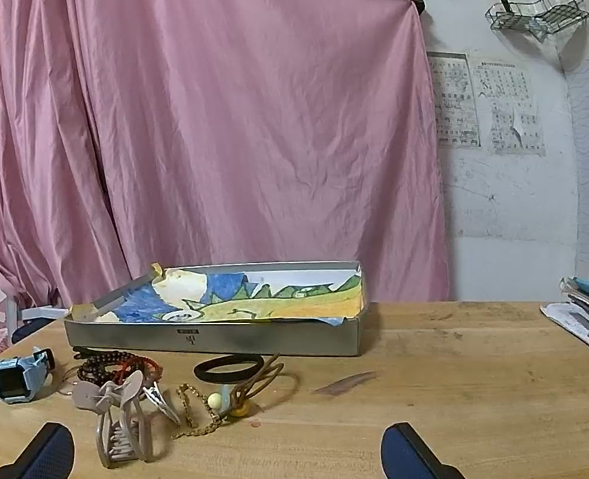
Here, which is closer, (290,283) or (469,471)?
(469,471)

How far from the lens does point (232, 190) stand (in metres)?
1.020

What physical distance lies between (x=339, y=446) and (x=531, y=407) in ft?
0.520

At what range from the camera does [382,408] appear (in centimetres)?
24.3

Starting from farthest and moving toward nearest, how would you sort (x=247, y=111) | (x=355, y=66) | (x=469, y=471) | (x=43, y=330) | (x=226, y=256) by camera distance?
(x=226, y=256) > (x=247, y=111) > (x=355, y=66) > (x=43, y=330) > (x=469, y=471)

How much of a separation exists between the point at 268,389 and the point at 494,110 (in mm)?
1025

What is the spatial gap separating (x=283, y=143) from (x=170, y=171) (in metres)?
0.338

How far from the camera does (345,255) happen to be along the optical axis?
3.164ft

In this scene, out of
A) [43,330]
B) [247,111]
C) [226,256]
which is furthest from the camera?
[226,256]

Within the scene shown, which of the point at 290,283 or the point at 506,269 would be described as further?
the point at 506,269

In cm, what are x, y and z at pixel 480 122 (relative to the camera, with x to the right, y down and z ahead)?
(54.1, -35.8, 93.3)

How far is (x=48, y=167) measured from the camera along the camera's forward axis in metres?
0.884

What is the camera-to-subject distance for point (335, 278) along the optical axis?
53.4cm

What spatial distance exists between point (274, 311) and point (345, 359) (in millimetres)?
146

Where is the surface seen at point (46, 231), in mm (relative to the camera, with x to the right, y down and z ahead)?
(-674, -55, 857)

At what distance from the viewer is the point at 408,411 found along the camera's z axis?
236 millimetres

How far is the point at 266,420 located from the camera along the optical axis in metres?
0.235

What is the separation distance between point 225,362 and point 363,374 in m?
0.127

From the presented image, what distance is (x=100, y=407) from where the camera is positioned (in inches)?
7.28

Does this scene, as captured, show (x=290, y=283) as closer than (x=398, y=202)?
Yes

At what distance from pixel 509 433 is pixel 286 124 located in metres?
0.865

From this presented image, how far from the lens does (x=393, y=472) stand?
9.0 centimetres

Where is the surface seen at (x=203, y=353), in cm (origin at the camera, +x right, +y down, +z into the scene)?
(-9.0, 11.3, 34.5)
